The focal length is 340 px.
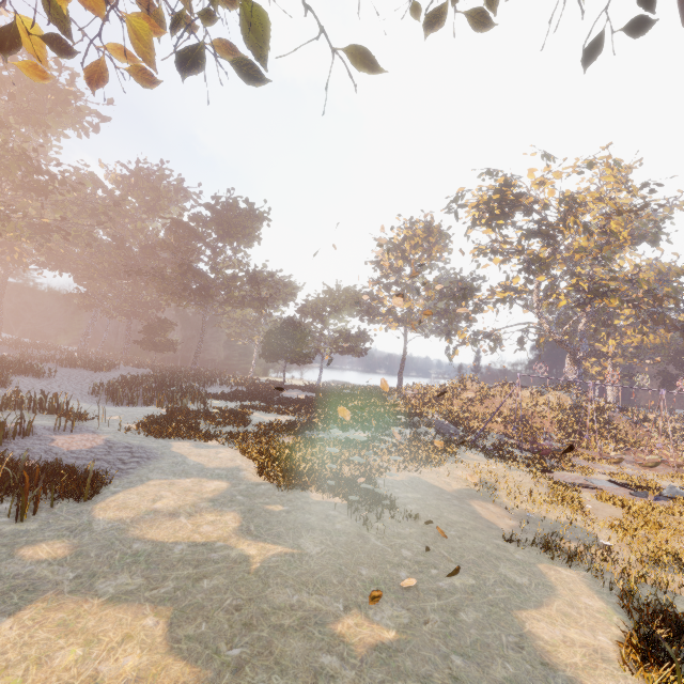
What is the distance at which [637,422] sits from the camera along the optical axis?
35.8m

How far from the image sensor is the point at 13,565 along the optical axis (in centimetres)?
641

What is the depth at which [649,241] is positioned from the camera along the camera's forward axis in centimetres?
4341

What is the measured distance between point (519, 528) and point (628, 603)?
4942 millimetres

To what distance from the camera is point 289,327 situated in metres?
41.5

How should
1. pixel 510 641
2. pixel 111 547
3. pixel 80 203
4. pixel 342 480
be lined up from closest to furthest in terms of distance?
pixel 510 641
pixel 111 547
pixel 342 480
pixel 80 203

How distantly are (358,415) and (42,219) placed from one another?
42528 mm

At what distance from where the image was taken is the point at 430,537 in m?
9.59

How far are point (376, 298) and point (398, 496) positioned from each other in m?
50.4

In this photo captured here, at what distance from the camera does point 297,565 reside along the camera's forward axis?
741 centimetres

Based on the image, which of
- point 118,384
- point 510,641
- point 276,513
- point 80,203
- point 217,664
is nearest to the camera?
point 217,664

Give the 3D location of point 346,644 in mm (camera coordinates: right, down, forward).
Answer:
(78, 4904, 5535)

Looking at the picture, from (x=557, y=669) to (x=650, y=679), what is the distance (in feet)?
4.35

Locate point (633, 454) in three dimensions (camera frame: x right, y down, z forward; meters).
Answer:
(23.68, 9.17, 27.81)

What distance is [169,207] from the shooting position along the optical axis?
193 ft

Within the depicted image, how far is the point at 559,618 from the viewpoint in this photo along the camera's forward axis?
22.6ft

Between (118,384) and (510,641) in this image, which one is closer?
(510,641)

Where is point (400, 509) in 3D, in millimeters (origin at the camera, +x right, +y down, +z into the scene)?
(1905, 5471, 11188)

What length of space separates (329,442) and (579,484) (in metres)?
14.6

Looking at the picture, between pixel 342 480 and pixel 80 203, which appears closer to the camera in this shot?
pixel 342 480

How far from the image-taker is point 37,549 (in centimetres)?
695

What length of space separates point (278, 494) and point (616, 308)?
1760 inches

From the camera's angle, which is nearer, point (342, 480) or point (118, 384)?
point (342, 480)
